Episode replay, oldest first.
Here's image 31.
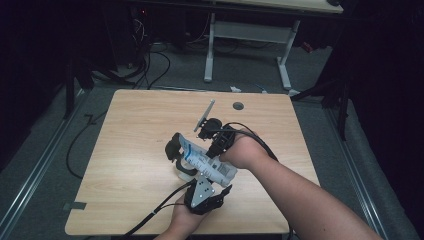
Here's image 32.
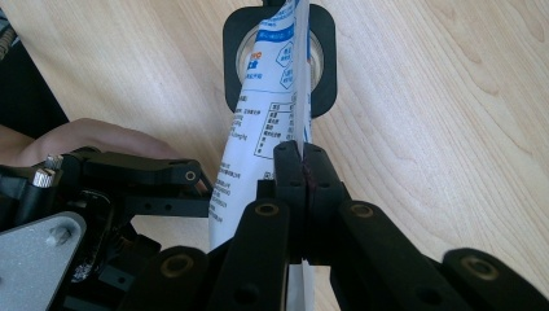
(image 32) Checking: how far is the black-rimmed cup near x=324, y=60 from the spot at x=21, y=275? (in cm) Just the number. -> 17.5
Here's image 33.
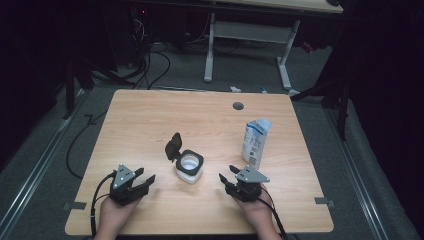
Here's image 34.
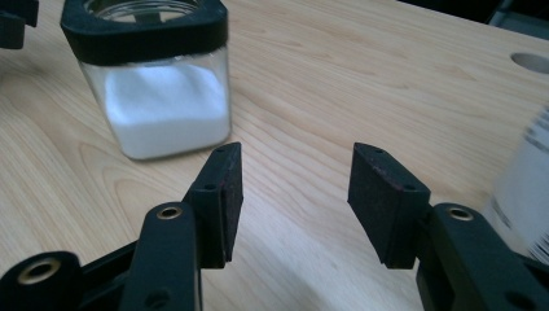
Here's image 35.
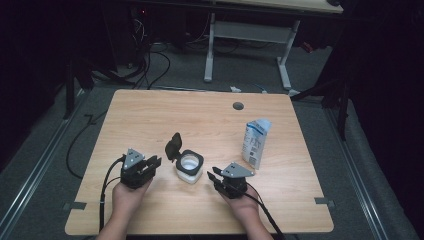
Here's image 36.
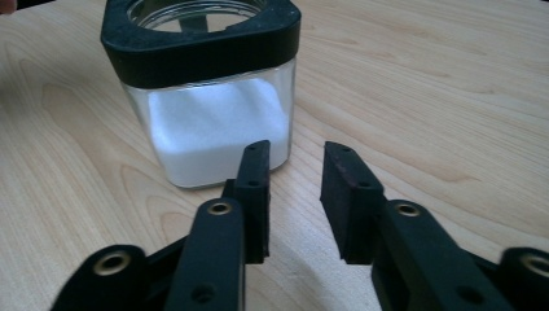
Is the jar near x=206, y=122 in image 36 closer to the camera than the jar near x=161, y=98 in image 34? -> Yep.
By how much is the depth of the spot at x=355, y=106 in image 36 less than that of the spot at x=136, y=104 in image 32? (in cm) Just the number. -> 7.2
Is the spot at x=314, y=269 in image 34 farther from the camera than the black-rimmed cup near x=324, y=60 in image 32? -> Nope.
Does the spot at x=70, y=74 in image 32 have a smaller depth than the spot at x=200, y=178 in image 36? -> Nope.
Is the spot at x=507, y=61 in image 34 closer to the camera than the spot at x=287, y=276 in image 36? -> Nope.
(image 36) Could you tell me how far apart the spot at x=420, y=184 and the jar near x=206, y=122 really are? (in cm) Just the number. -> 11.6
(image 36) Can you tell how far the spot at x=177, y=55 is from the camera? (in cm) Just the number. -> 9.2
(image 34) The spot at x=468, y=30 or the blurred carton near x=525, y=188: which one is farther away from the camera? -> spot at x=468, y=30
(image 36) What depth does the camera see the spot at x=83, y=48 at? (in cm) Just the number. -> 26.4
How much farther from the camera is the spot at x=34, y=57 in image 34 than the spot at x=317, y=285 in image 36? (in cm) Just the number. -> 13.7
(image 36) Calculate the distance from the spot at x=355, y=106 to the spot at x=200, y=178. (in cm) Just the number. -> 11.9
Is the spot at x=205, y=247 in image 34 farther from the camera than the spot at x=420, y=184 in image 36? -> Nope.
